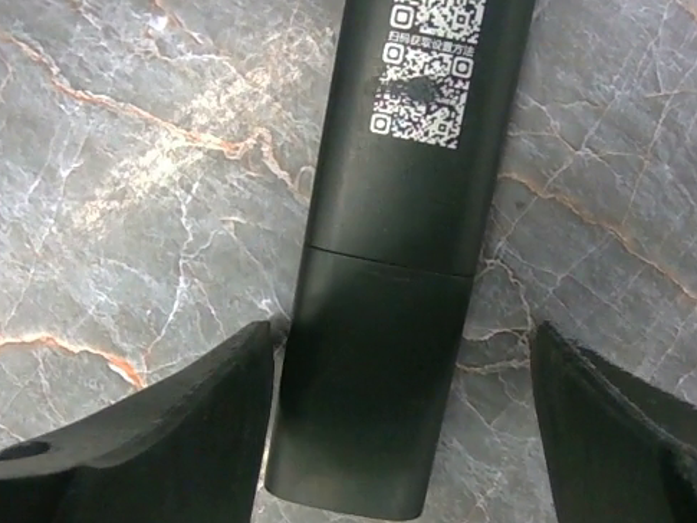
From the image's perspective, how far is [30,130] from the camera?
154 millimetres

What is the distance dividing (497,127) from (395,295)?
0.04m

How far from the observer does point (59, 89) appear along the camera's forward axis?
0.497 ft

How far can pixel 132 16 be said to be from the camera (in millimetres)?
147

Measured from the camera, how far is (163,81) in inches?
5.85

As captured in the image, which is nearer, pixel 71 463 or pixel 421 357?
pixel 71 463

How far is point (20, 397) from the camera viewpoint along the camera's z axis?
16.6 centimetres

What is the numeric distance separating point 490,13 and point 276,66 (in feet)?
0.17

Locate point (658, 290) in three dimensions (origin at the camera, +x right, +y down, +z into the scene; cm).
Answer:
(7.6, 0.7, 14.5)

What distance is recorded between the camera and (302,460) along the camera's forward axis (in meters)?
0.15

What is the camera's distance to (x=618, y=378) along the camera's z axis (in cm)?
10.1

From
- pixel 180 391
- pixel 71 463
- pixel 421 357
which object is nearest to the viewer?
pixel 71 463

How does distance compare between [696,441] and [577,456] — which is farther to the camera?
[577,456]

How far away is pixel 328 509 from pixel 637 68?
12.6 centimetres

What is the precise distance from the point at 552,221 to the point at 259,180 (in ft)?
0.23

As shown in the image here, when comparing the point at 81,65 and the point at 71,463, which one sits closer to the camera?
the point at 71,463

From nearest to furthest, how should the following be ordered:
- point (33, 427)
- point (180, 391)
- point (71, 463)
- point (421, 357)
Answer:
point (71, 463)
point (180, 391)
point (421, 357)
point (33, 427)

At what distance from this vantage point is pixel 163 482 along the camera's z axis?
0.275 feet

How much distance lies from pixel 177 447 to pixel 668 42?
0.13m

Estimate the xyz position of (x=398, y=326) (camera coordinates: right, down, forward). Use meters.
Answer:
(0.012, 0.015, 0.138)

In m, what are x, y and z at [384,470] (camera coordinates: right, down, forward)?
(0.009, 0.049, 0.145)

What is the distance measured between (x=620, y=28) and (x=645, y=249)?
52mm

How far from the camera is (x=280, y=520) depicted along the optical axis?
164mm
